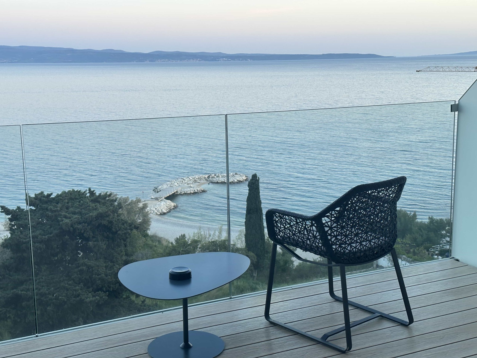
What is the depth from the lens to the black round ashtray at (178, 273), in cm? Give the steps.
Opposite edges: (168, 273), (191, 273)
True size across the line of sight ≈ 10.2 cm
Size in the image = 191 - 168 = 23 px
Focal length ≈ 480 px
Depth = focal length × true size / size in the image = 480 × 10.2 / 23 = 212.9 cm
